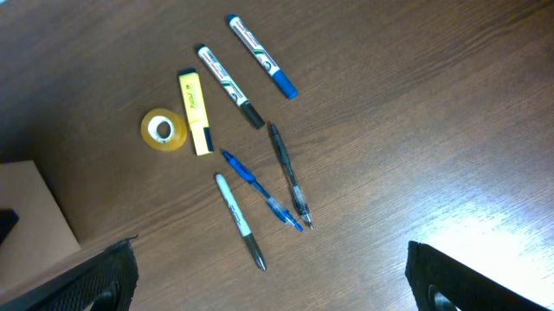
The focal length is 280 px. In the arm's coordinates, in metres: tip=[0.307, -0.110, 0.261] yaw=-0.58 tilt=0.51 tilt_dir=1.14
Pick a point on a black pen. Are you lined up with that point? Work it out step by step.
Black pen: pixel (300, 206)
Spot straight below the gripper: (292, 197)
Offset right in the picture ~ 0.011 m
Offset up in the picture ~ -0.012 m
Picture right, in the arm's axes = (cos(yaw), sin(yaw)) = (cos(-0.58), sin(-0.58)) = (0.836, -0.548)
Picture up, in the arm's axes = (-sin(yaw), cos(yaw)) = (0.548, 0.836)
Move = offset right * picture right + offset up * picture up = 0.011 * (0.836, -0.548) + (-0.012) * (0.548, 0.836) = (0.003, -0.016) m
Target = tip + move = (0.307, -0.110) + (0.003, -0.016) = (0.310, -0.126) m
Distance to move = sqrt(0.003**2 + (-0.016)**2) = 0.016 m
Lined up (within 0.02 m)? 0.016 < 0.02, so yes
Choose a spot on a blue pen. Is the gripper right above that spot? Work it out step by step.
Blue pen: pixel (281, 212)
Spot straight below the gripper: (292, 197)
Offset right in the picture ~ -0.013 m
Offset up in the picture ~ -0.018 m
Picture right, in the arm's axes = (cos(yaw), sin(yaw)) = (cos(-0.58), sin(-0.58)) = (0.836, -0.548)
Picture up, in the arm's axes = (-sin(yaw), cos(yaw)) = (0.548, 0.836)
Move = offset right * picture right + offset up * picture up = -0.013 * (0.836, -0.548) + (-0.018) * (0.548, 0.836) = (-0.021, -0.008) m
Target = tip + move = (0.307, -0.110) + (-0.021, -0.008) = (0.286, -0.118) m
Distance to move = sqrt((-0.021)**2 + (-0.008)**2) = 0.022 m
Lined up (within 0.02 m)? 0.022 >= 0.02, so no
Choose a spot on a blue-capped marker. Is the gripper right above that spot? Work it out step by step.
Blue-capped marker: pixel (243, 33)
Spot straight below the gripper: (292, 197)
Offset right in the picture ~ -0.064 m
Offset up in the picture ~ 0.215 m
Picture right, in the arm's axes = (cos(yaw), sin(yaw)) = (cos(-0.58), sin(-0.58)) = (0.836, -0.548)
Picture up, in the arm's axes = (-sin(yaw), cos(yaw)) = (0.548, 0.836)
Move = offset right * picture right + offset up * picture up = -0.064 * (0.836, -0.548) + 0.215 * (0.548, 0.836) = (0.064, 0.215) m
Target = tip + move = (0.307, -0.110) + (0.064, 0.215) = (0.371, 0.105) m
Distance to move = sqrt(0.064**2 + 0.215**2) = 0.224 m
Lined up (within 0.02 m)? 0.224 >= 0.02, so no
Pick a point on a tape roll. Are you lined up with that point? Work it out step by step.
Tape roll: pixel (160, 116)
Spot straight below the gripper: (292, 197)
Offset right in the picture ~ -0.173 m
Offset up in the picture ~ 0.105 m
Picture right, in the arm's axes = (cos(yaw), sin(yaw)) = (cos(-0.58), sin(-0.58)) = (0.836, -0.548)
Picture up, in the arm's axes = (-sin(yaw), cos(yaw)) = (0.548, 0.836)
Move = offset right * picture right + offset up * picture up = -0.173 * (0.836, -0.548) + 0.105 * (0.548, 0.836) = (-0.087, 0.183) m
Target = tip + move = (0.307, -0.110) + (-0.087, 0.183) = (0.220, 0.073) m
Distance to move = sqrt((-0.087)**2 + 0.183**2) = 0.203 m
Lined up (within 0.02 m)? 0.203 >= 0.02, so no
